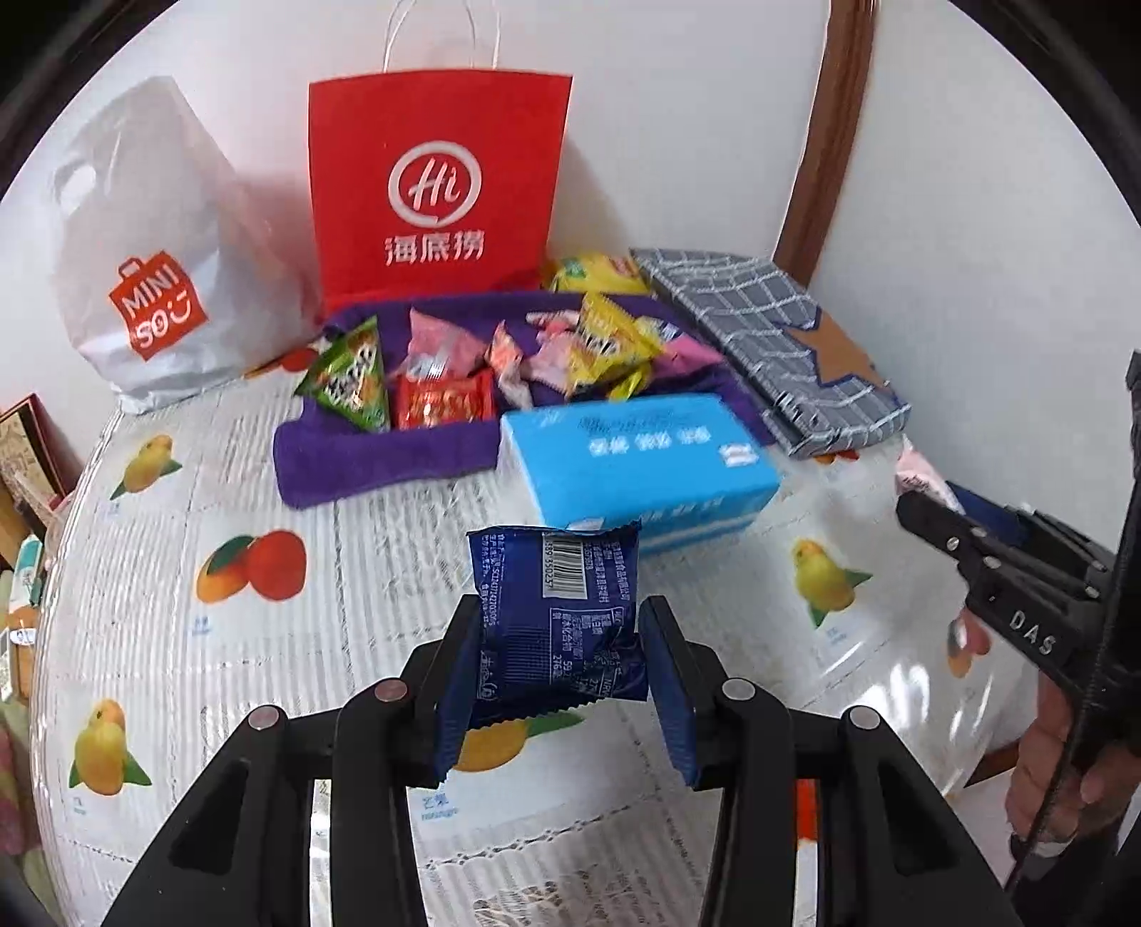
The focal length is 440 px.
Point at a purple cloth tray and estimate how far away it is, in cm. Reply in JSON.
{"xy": [385, 448], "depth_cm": 24.6}
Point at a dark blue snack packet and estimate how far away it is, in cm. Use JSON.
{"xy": [557, 617], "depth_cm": 10.5}
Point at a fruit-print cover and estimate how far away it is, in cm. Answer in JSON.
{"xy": [249, 570], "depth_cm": 21.3}
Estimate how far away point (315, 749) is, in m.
0.061
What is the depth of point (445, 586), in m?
0.233
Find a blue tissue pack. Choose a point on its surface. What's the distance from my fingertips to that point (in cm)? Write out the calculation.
Where the fingertips would meet: pixel (562, 609), depth ≈ 13.1 cm
Blue tissue pack: pixel (642, 464), depth ≈ 23.1 cm
Forward = object depth - fingertip depth = 23.1 - 13.1 = 10.0 cm
Right of the fingertips ≈ 4.2 cm
Down from the fingertips ≈ -5.1 cm
Distance = √(forward² + right² + down²) = √(10.0² + 4.2² + (-5.1)²) = 12.0 cm
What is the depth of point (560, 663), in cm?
9.9
